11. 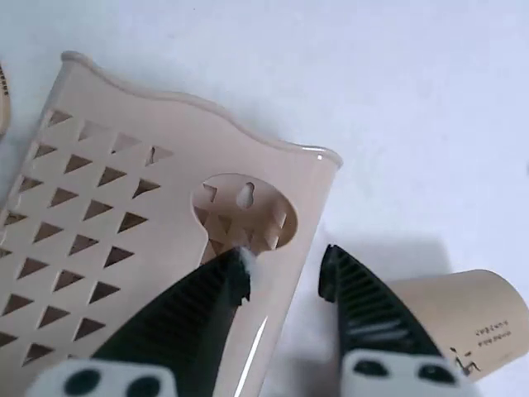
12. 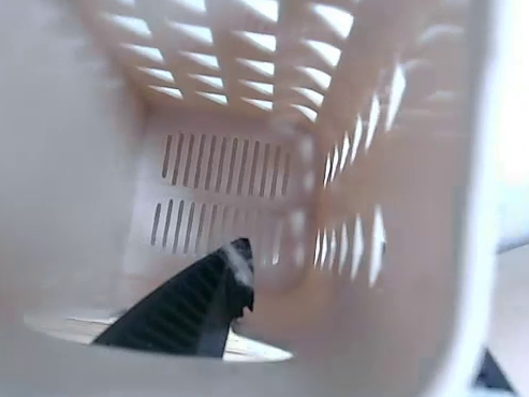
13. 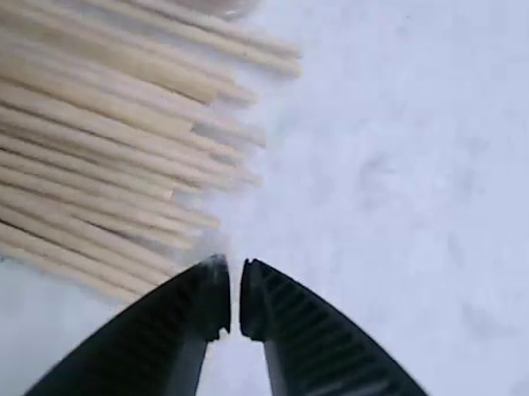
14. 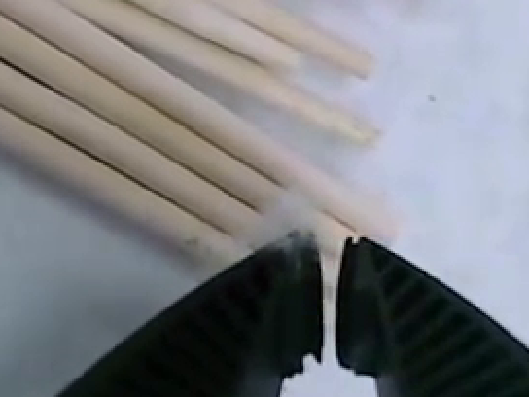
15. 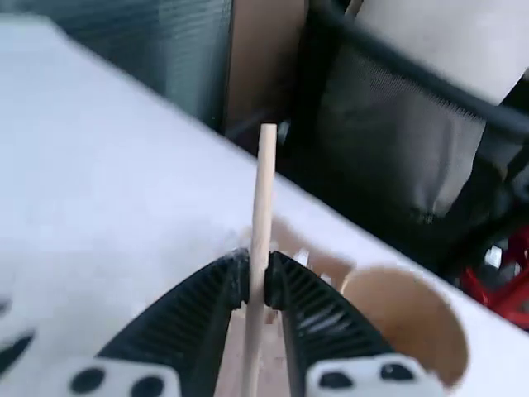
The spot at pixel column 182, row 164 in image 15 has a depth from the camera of 0.46m.
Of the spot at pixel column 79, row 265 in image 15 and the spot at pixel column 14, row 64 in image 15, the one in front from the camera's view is the spot at pixel column 79, row 265 in image 15.
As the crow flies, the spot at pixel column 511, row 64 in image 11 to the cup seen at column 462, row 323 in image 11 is 0.20m.
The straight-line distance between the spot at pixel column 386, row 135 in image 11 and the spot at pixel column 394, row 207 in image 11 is 0.05m.
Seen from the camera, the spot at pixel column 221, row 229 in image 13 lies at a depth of 0.21m.
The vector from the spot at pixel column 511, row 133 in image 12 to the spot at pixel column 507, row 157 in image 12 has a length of 0.01m.
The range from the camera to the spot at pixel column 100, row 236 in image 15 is 0.37m.
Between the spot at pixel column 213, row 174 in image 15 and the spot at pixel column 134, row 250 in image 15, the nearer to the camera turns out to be the spot at pixel column 134, row 250 in image 15.
